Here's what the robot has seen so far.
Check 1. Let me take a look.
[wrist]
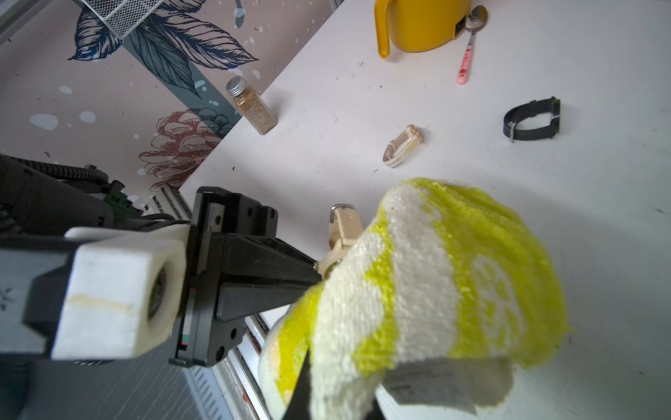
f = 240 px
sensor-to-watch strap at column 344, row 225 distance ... 150 millimeters
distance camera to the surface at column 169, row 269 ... 89 millimeters
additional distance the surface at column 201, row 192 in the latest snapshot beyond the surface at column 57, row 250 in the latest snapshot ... 84 millimeters
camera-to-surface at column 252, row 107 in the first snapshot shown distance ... 510 millimeters
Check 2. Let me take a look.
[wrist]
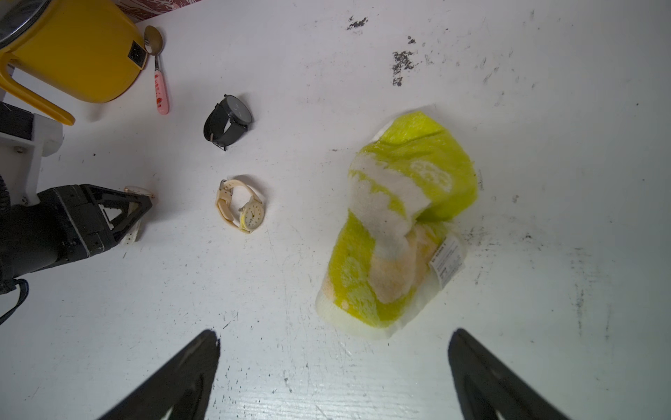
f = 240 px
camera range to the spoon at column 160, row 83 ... 379 millimeters
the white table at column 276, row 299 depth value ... 259 millimeters
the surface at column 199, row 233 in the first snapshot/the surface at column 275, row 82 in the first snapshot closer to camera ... the surface at column 199, row 233 in the first snapshot
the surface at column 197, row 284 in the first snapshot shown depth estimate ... 139 millimeters
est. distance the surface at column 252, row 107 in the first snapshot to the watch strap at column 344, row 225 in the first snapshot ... 455 millimeters
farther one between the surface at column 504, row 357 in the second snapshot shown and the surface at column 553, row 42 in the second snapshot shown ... the surface at column 553, row 42 in the second snapshot shown
